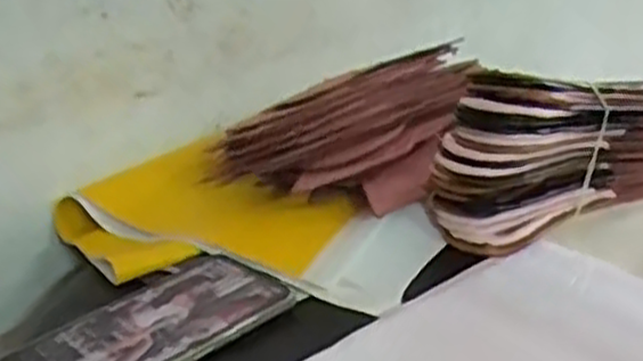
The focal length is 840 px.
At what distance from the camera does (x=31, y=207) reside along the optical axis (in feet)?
2.059

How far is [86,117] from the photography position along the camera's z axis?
631mm

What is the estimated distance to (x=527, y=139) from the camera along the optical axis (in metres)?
0.551

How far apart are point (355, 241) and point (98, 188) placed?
0.200 meters

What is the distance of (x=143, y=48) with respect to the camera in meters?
0.651

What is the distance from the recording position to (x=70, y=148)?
63.3 centimetres

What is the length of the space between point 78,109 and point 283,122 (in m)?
0.156

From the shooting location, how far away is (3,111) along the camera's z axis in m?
0.573

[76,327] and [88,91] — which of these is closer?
[76,327]

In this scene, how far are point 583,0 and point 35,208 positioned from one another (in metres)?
0.725

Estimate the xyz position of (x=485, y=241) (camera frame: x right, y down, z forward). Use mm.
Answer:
(109, 41, 564)

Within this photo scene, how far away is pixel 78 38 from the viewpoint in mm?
593

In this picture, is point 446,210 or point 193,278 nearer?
point 193,278

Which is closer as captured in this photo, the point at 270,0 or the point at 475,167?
the point at 475,167

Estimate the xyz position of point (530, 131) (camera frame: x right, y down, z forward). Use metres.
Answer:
(0.136, -0.032, 0.552)

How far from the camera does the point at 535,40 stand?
3.393ft

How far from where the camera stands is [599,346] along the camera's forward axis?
43.2 cm

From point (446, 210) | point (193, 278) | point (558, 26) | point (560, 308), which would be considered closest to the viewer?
point (560, 308)

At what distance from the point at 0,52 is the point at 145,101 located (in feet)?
0.500

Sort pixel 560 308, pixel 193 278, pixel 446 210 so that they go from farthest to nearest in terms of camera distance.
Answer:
pixel 446 210
pixel 193 278
pixel 560 308

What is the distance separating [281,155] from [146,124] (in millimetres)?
136

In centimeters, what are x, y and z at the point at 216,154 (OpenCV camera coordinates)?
(-8.3, -2.1, 66.1)

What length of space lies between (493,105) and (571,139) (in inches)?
2.49
